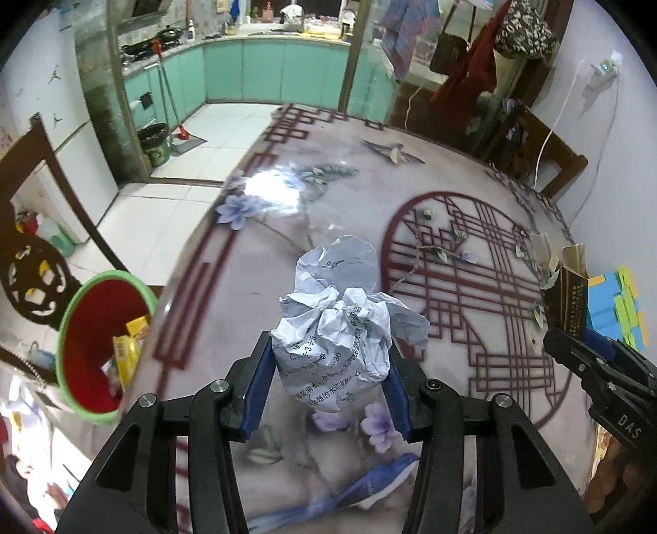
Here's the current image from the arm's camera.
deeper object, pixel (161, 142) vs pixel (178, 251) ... Pixel (161, 142)
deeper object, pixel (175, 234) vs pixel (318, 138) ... Pixel (175, 234)
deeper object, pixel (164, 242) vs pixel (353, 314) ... Pixel (164, 242)
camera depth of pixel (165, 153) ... 143 centimetres
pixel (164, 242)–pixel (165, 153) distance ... 84 centimetres
